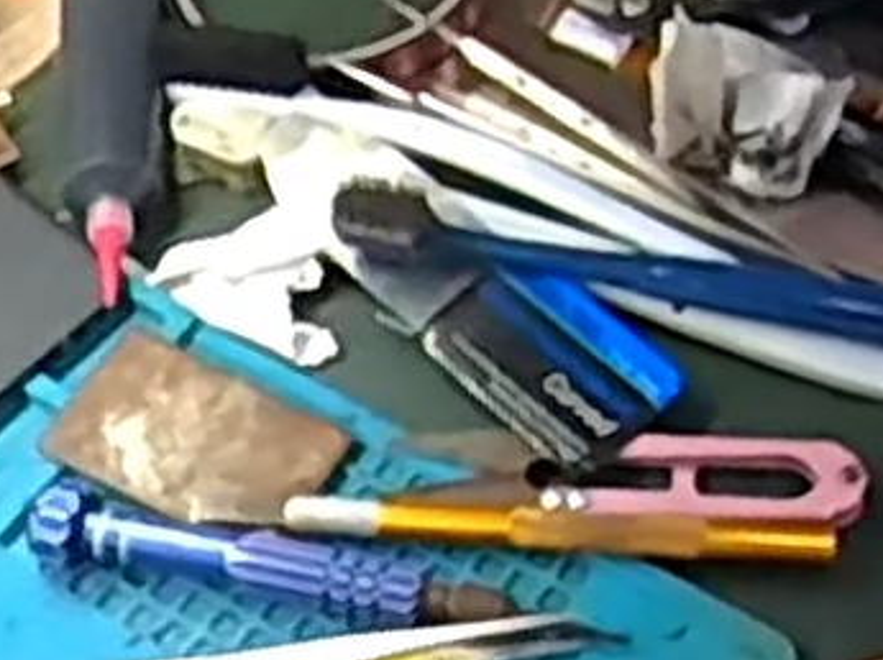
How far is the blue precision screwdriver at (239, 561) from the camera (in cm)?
41.1
